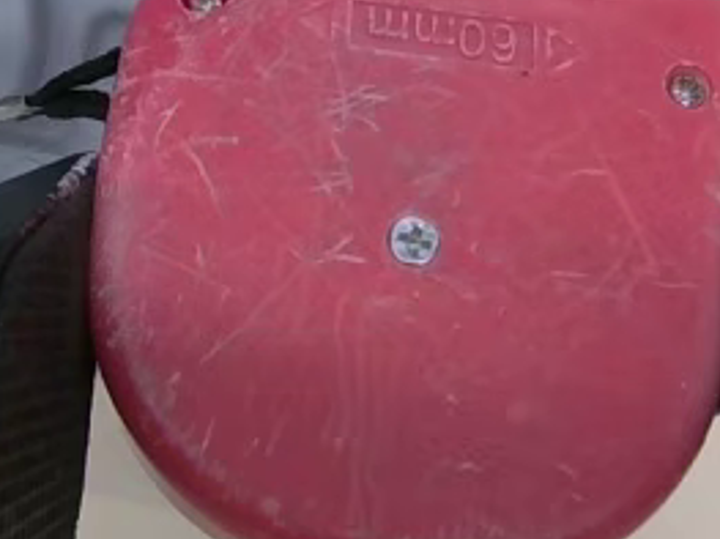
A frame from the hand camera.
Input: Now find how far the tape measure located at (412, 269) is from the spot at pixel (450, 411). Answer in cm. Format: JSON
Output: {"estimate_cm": 1.2}
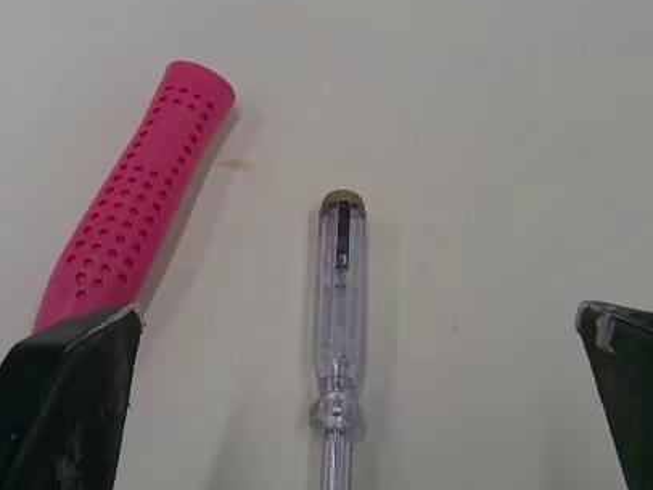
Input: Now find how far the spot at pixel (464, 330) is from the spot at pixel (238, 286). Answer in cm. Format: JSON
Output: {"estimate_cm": 6.4}
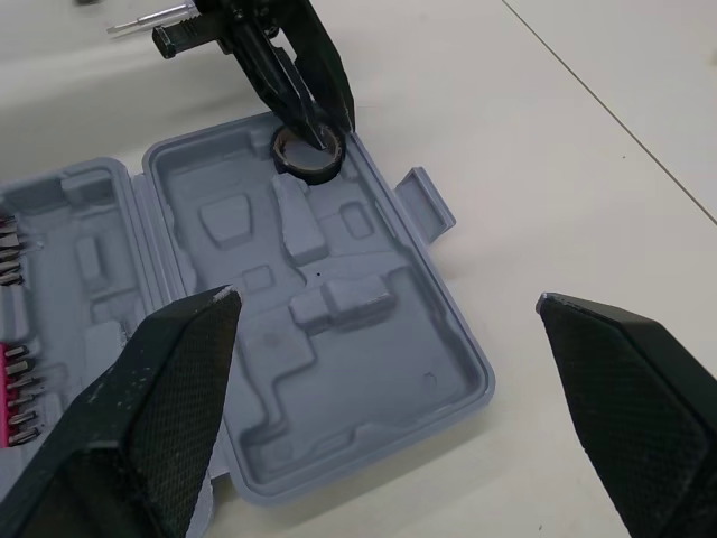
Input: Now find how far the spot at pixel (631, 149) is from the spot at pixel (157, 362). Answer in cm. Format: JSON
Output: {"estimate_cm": 32.7}
